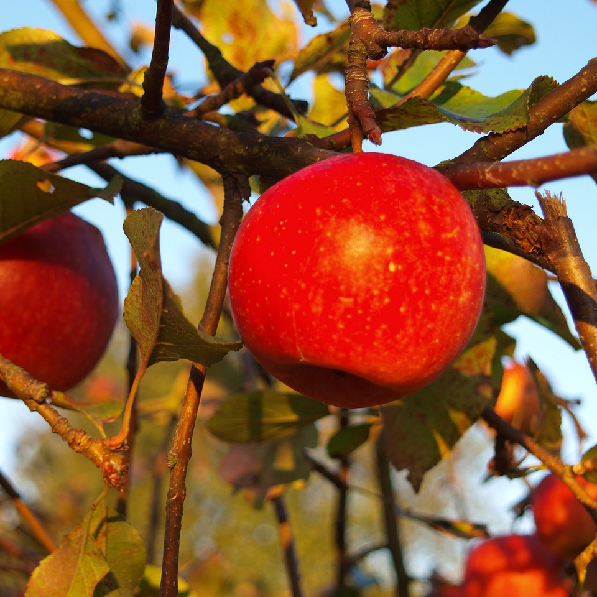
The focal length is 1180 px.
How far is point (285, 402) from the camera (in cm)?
49.9
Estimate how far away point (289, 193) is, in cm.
34.0
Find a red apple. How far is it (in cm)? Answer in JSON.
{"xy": [358, 279], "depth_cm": 32.8}
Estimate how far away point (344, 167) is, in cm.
33.9
